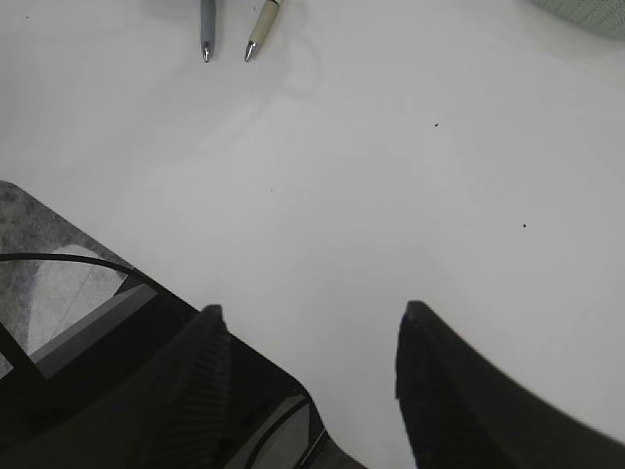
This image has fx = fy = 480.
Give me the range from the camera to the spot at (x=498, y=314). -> 0.368 m
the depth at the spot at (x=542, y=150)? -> 0.378 m
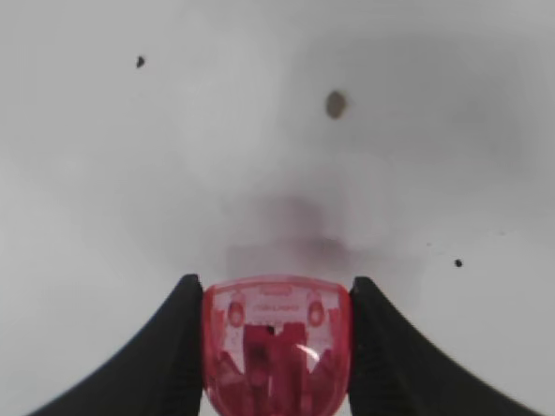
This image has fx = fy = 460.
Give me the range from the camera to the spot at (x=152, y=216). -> 0.139 m
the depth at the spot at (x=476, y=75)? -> 0.112 m
